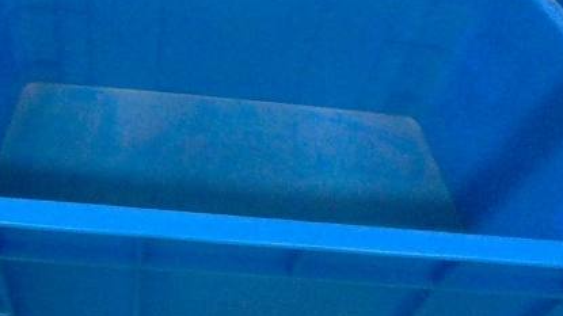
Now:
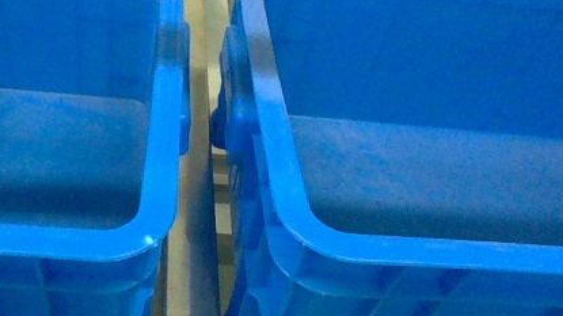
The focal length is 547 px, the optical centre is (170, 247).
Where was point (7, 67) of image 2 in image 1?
[297, 84]
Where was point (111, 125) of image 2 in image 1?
[394, 140]
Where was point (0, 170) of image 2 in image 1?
[315, 182]
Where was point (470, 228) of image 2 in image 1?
out of view
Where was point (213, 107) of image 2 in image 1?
hidden
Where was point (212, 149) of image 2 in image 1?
hidden
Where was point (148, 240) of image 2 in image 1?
out of view
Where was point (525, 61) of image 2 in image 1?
out of view
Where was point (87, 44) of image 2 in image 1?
[384, 64]
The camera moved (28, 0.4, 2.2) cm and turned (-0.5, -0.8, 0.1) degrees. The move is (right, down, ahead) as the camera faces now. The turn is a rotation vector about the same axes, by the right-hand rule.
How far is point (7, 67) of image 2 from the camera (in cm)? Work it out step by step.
Match in image 1: (297, 84)
Lens distortion: small
Corrected for the turn = (297, 84) rotated by (0.5, 0.8, -0.1) degrees = (305, 78)
Disparity in x = 305 - 7 = 298 px
Pixels from centre = 305 - 170 = 135 px
Depth = (focal length * move right - pixels from centre * move ahead) / disparity = (547 * 28 - 135 * 2.2) / 298 = (15316 - 297) / 298 = 15019 / 298 = 50.4 cm
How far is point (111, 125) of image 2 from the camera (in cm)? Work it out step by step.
Match in image 1: (394, 140)
Lens distortion: small
Corrected for the turn = (394, 140) rotated by (0.5, 0.8, -0.1) degrees = (403, 134)
Disparity in x = 403 - 111 = 292 px
Pixels from centre = 403 - 170 = 233 px
Depth = (focal length * move right - pixels from centre * move ahead) / disparity = (547 * 28 - 233 * 2.2) / 292 = (15316 - 512.6) / 292 = 14803.4 / 292 = 50.7 cm
